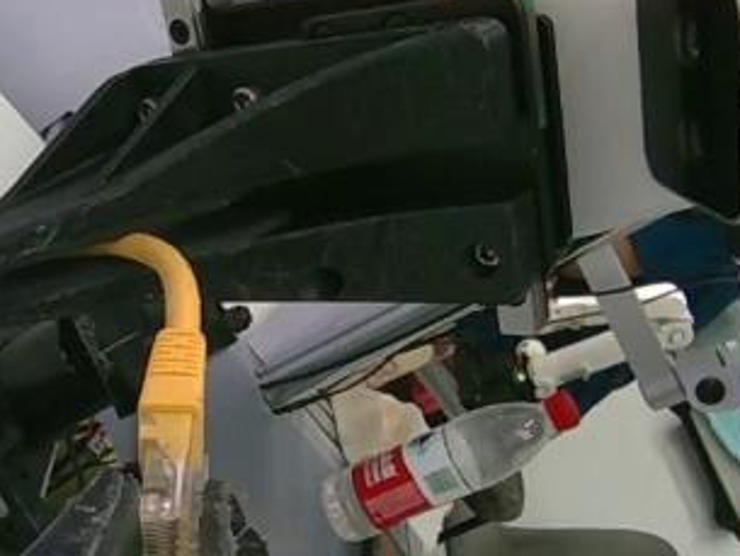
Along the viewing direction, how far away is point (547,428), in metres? Estimated at 0.889 metres.
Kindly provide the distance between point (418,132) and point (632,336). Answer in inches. ~28.4 inches
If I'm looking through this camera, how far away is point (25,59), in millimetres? Roughly 793 millimetres.
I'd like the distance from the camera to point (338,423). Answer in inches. That's 40.8 inches.
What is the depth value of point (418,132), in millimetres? That's 214 millimetres.
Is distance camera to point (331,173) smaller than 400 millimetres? Yes.
